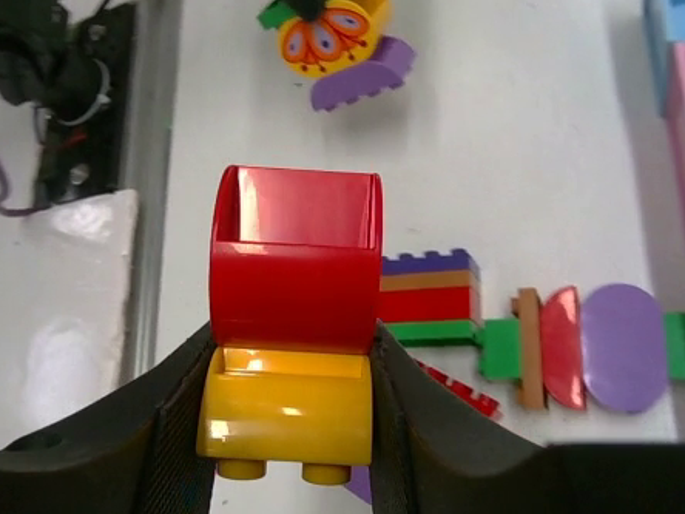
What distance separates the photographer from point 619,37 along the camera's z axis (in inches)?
15.00

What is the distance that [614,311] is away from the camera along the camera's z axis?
306 mm

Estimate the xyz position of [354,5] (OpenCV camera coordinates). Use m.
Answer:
(0.006, -0.134, 0.323)

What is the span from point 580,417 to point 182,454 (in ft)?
0.929

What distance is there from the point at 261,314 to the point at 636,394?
9.57 inches

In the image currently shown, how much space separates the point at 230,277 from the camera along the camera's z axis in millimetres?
112

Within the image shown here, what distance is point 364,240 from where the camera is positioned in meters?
0.121

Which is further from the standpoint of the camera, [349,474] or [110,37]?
[110,37]

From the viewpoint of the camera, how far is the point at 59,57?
1.592ft

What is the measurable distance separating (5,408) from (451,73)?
17.47 inches

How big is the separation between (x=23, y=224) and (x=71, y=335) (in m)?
0.137

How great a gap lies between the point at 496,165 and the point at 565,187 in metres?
0.045

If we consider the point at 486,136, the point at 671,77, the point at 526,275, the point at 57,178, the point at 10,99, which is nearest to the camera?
the point at 671,77

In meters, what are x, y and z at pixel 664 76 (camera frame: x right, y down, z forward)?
(0.172, -0.096, 0.328)

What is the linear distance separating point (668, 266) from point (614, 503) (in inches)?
13.39

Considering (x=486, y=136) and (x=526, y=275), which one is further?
(x=486, y=136)

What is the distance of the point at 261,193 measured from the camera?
0.126 metres

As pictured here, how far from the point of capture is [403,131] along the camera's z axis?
42.2 centimetres

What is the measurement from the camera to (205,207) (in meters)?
0.473

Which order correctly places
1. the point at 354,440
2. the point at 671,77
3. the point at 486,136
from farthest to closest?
the point at 486,136 > the point at 671,77 > the point at 354,440

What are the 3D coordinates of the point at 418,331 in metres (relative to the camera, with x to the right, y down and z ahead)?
(0.043, 0.042, 0.343)

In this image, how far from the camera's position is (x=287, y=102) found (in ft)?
1.546
